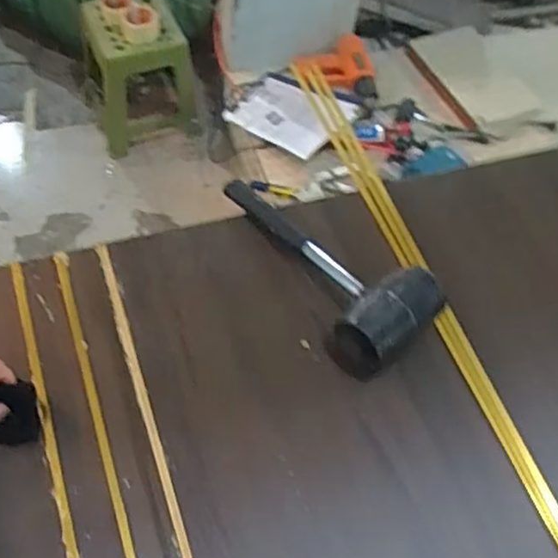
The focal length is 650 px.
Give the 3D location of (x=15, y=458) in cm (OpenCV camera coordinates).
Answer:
(-25.9, 17.6, 60.8)

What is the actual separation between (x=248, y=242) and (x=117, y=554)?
1.243 feet

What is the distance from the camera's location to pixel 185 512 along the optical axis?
0.615 metres

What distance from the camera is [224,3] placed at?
2.052m

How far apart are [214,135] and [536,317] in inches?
54.48

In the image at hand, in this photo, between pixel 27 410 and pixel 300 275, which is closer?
pixel 27 410

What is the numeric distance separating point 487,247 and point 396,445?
1.205 feet

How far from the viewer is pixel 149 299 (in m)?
0.746

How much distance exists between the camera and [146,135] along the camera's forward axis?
2.035 metres

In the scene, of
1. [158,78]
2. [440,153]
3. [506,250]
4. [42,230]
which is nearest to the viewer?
[506,250]

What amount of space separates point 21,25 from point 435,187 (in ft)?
6.068

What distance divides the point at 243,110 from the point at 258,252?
1219mm

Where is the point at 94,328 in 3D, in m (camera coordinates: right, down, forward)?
(-0.202, 0.055, 0.697)

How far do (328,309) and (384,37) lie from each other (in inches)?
65.79

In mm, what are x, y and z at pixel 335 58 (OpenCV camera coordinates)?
(164, -644, 2038)

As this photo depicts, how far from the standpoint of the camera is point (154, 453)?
0.628m

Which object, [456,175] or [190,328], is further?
[456,175]

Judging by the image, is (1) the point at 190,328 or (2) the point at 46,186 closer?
(1) the point at 190,328

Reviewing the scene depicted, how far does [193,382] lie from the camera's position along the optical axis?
0.705m

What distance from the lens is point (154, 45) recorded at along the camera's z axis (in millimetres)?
1853

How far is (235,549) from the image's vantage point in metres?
0.601

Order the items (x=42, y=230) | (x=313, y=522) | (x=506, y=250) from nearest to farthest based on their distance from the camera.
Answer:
(x=313, y=522)
(x=506, y=250)
(x=42, y=230)

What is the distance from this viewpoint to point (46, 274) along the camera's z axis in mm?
731
